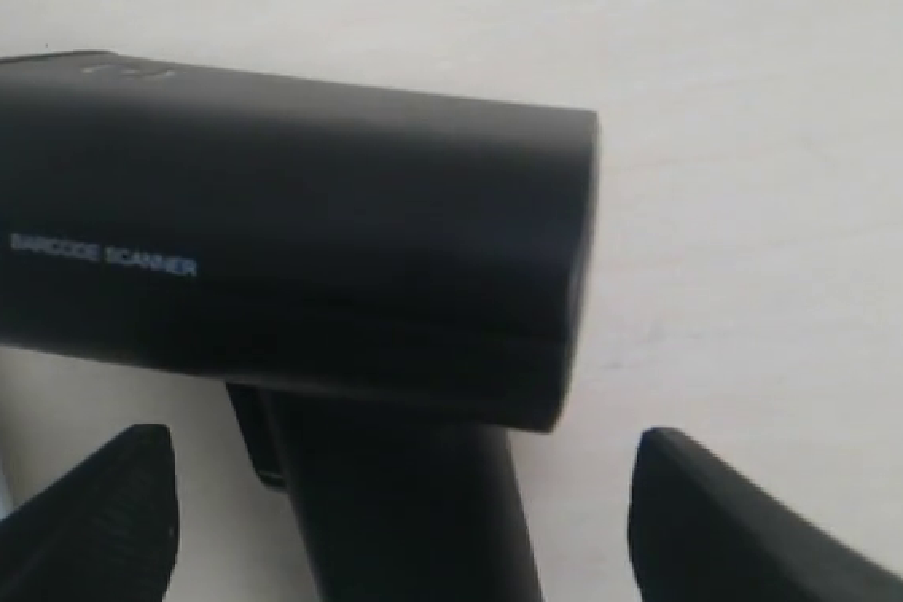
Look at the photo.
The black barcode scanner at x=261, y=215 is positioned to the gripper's left.
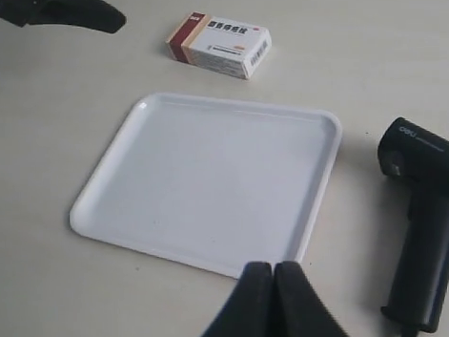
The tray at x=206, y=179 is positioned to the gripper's left.
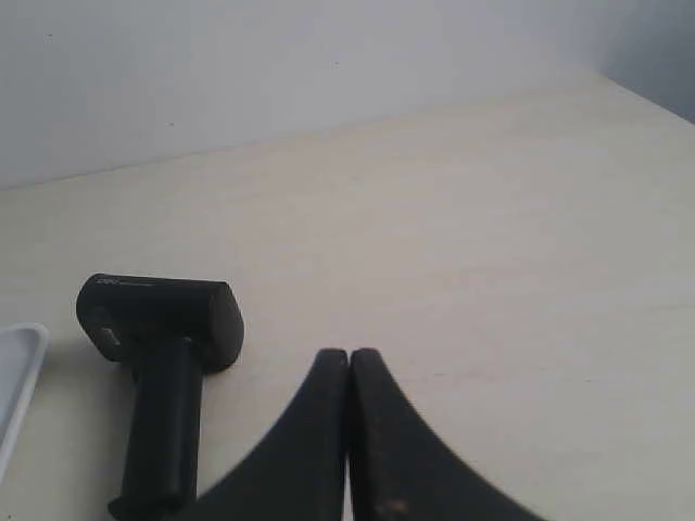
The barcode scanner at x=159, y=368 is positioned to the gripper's left.
